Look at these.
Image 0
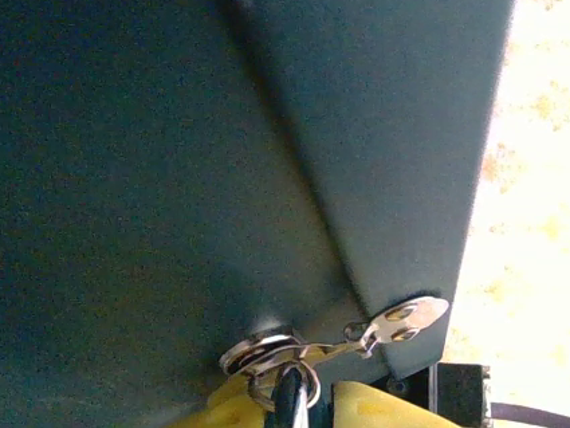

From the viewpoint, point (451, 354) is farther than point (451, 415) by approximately 0.420 meters.
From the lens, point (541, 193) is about 0.597 meters away.
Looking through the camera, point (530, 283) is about 0.591 meters away.
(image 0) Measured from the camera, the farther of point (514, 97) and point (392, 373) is point (514, 97).
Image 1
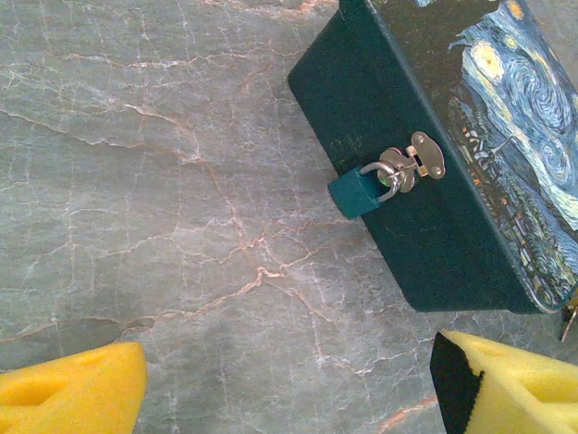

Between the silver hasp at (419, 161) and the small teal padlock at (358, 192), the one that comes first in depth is the silver hasp.
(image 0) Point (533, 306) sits 0.588 meters from the camera.
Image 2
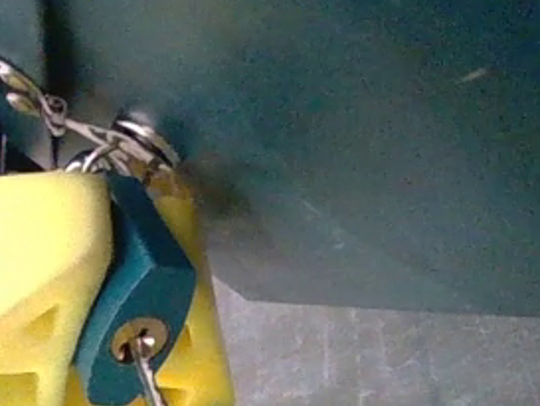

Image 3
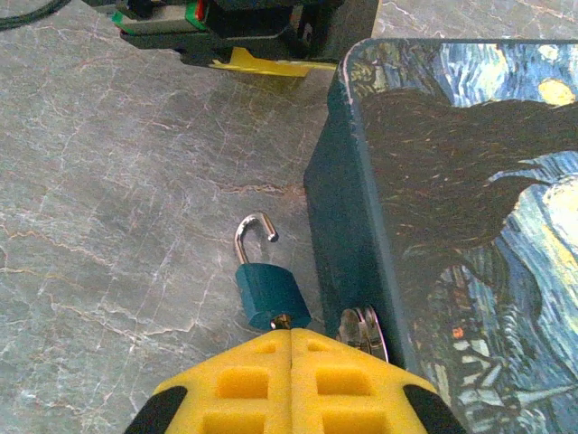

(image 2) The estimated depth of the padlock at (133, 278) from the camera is 0.098 meters.
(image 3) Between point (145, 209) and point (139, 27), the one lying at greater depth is point (145, 209).
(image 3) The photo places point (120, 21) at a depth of 0.112 meters.
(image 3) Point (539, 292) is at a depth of 0.085 meters.
